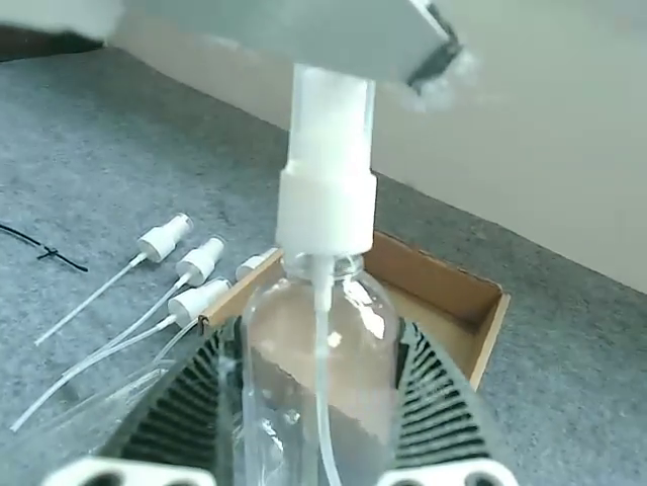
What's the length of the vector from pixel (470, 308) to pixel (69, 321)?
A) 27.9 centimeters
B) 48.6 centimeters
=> A)
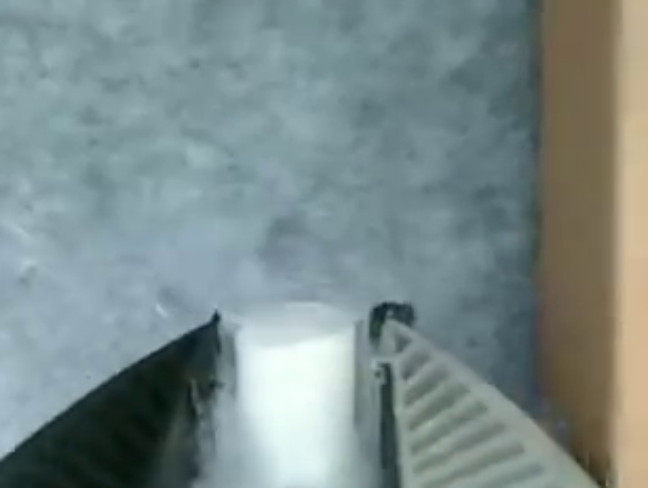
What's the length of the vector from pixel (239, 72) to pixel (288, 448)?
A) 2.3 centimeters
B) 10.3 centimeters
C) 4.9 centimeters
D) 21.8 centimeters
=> C)
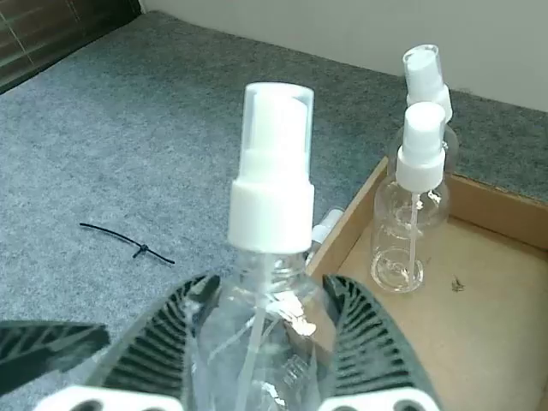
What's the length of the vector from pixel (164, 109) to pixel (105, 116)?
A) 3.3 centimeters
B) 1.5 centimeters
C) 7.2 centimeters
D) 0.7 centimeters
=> C)
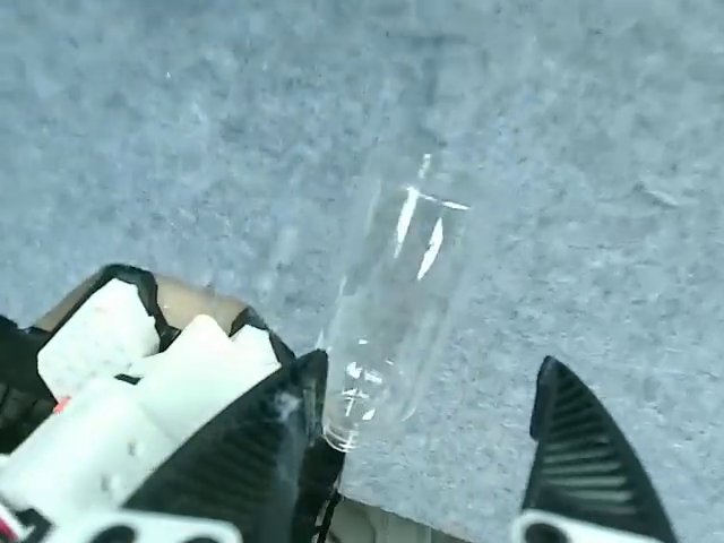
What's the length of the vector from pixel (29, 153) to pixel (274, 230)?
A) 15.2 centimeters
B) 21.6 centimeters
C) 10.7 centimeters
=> C)
